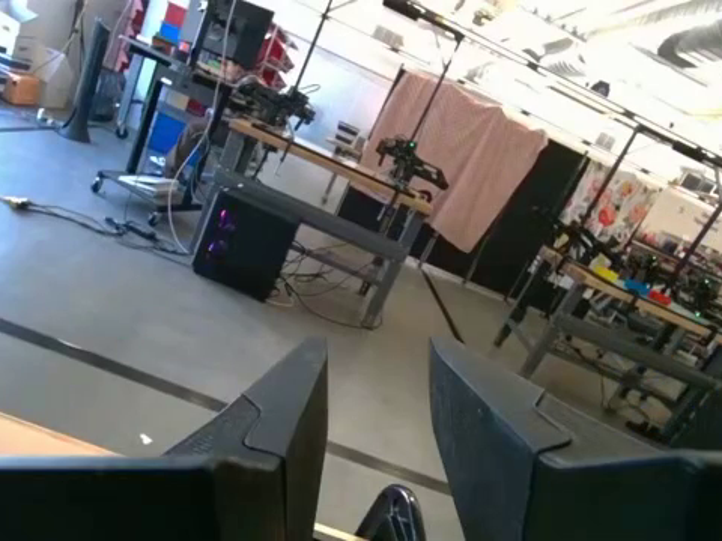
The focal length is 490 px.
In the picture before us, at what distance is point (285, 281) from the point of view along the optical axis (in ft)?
10.67

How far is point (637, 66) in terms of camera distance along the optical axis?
198.72 inches

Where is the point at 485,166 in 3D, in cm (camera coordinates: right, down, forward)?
(126.7, -107.3, 508.3)

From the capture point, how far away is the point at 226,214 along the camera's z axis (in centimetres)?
269.5

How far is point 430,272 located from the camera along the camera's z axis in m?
5.40

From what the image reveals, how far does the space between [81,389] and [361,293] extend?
234.4cm

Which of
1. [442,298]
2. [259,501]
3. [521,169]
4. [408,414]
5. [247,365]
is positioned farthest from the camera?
[521,169]

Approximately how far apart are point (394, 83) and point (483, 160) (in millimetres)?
1204

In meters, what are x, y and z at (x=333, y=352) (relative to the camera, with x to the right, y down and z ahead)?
(-0.152, 0.437, 2.597)

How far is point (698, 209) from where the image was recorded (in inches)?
187.10

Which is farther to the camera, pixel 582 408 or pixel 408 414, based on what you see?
pixel 582 408

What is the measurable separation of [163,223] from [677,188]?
4605 millimetres

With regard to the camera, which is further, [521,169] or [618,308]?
[521,169]

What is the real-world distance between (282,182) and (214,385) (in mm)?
1979

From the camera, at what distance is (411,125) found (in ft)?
16.14

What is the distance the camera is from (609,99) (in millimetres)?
4998

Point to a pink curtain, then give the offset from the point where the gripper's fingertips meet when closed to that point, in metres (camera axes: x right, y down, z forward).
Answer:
[485, 167], offset (1.263, -1.078, 4.977)

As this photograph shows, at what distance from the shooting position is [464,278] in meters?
5.49
